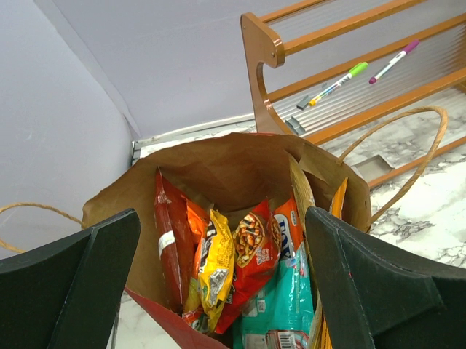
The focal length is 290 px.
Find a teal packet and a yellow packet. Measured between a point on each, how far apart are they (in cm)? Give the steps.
Teal packet: at (275, 320), depth ≈ 25.8 cm
Yellow packet: at (217, 254), depth ≈ 30.2 cm
Offset in the image plane ≈ 7.4 cm
Depth offset = 30.2 - 25.8 = 4.4 cm
Straight-line distance = √(offset in the image plane² + depth offset²) = √(7.4² + 4.4²) = 8.6 cm
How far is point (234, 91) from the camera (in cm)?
67.1
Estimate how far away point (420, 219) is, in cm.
48.3
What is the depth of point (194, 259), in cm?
32.0
